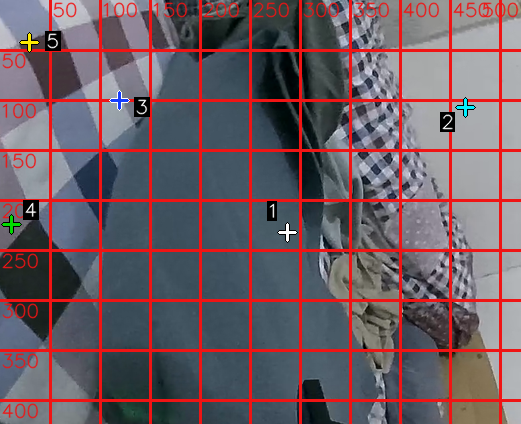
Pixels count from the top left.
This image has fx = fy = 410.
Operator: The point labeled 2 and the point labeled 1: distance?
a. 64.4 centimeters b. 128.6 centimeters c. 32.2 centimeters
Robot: b
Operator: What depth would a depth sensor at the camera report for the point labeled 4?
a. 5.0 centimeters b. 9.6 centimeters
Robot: b
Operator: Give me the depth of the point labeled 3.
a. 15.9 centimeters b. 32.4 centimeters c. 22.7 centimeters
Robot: a
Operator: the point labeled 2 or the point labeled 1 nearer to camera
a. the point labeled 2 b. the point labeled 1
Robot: b
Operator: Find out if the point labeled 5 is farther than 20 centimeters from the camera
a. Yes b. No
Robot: b
